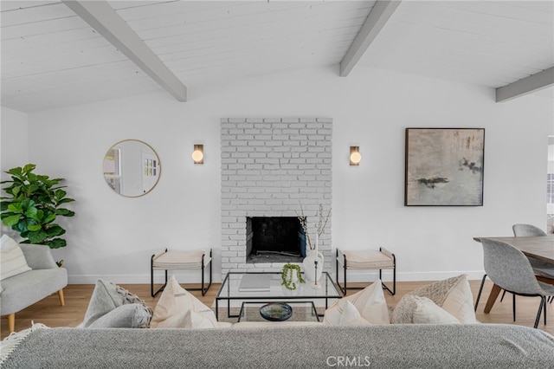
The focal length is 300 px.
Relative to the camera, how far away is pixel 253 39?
2688 millimetres

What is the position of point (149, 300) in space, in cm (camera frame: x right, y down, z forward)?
(-139, 126, 330)

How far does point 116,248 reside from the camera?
3.72 m

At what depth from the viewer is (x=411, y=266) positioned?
3859mm

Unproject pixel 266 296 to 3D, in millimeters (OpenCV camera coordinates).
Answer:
(-86, 889, 2398)

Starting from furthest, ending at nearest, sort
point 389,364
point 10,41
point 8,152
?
point 8,152
point 10,41
point 389,364

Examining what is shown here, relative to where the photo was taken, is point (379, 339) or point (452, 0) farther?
point (452, 0)

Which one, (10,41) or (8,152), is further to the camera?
(8,152)

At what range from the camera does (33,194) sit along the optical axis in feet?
10.7

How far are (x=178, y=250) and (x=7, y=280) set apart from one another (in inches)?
61.8

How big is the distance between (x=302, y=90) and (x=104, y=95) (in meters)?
2.31

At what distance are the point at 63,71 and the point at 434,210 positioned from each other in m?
4.28

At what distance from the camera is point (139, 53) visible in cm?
231

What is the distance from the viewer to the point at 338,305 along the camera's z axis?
5.26 ft

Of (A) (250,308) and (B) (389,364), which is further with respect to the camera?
(A) (250,308)

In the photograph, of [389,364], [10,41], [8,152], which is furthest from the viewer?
[8,152]

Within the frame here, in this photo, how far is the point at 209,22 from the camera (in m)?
2.28

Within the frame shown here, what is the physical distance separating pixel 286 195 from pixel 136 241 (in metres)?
1.93

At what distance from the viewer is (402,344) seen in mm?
988

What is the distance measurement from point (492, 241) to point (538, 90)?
201cm

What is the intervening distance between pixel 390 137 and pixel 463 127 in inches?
36.8

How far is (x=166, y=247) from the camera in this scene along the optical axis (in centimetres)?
372

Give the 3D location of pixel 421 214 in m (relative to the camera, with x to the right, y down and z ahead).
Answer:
(1.84, 0.38, 3.84)
